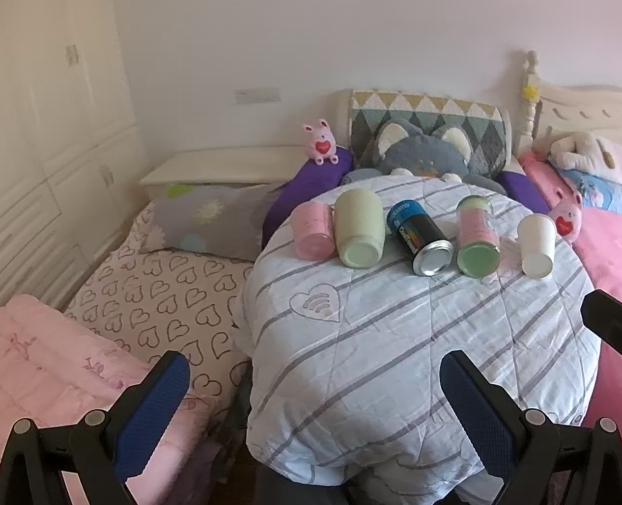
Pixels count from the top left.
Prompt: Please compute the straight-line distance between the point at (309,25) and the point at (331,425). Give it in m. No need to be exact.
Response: 1.51 m

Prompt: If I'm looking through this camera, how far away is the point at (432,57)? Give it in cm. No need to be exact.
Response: 105 cm

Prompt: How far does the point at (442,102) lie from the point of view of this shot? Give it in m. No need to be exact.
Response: 1.09 m

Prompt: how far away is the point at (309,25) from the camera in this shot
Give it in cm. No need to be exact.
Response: 113 cm

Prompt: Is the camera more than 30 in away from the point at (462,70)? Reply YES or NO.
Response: YES

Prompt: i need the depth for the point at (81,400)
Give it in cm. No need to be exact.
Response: 43 cm

